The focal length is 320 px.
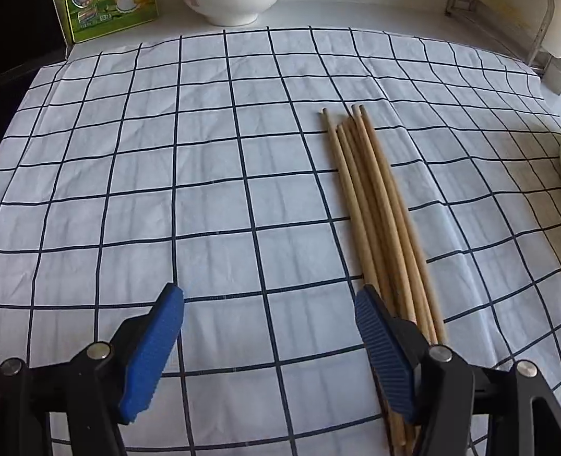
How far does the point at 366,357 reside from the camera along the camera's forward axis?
0.15m

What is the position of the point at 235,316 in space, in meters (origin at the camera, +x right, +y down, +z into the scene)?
(-0.023, 0.046, 0.158)

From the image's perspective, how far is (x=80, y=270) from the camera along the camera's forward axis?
0.526 ft

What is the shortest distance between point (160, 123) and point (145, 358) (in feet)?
0.65

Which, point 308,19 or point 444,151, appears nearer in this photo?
point 444,151

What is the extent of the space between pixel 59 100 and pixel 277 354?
0.29m

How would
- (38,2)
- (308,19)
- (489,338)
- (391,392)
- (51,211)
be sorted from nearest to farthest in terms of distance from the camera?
(391,392)
(489,338)
(51,211)
(38,2)
(308,19)

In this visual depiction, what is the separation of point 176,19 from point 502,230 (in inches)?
17.38

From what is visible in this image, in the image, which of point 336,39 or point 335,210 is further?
point 336,39

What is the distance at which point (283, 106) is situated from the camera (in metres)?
0.25

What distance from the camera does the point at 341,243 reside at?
18.5 centimetres

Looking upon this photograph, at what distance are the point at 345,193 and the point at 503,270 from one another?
4.99 inches

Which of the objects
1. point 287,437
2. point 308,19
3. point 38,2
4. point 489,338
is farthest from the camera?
point 308,19

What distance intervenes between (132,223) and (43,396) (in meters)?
0.14

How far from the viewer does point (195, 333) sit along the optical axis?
151 millimetres

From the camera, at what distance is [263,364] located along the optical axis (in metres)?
0.15

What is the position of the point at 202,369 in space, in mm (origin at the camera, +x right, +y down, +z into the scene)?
(-37, 69, 142)

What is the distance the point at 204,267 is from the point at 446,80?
33.1cm

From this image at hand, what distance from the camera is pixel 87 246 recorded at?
169 millimetres

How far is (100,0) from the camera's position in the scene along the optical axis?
0.942ft

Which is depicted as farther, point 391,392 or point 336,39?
point 336,39

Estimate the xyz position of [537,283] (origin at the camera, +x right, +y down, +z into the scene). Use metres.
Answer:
(0.188, 0.044, 0.174)

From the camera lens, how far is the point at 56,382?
0.06 m
